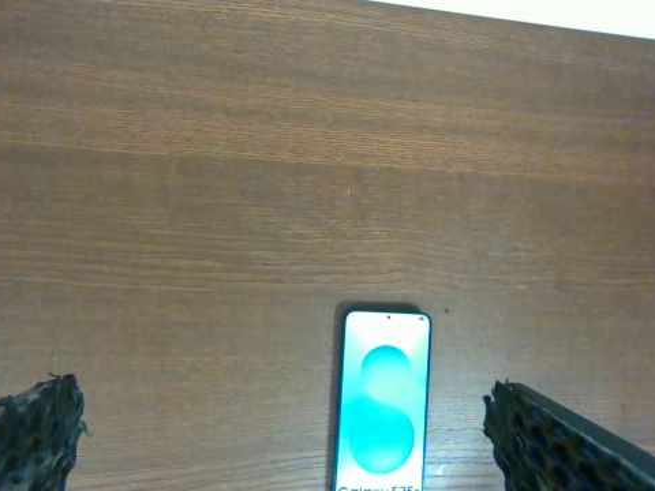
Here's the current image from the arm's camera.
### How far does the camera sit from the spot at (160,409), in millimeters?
~328 millimetres

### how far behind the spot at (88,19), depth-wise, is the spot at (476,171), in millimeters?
~78 millimetres

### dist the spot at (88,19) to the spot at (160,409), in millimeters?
~310 millimetres

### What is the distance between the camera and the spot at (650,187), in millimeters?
~458 millimetres

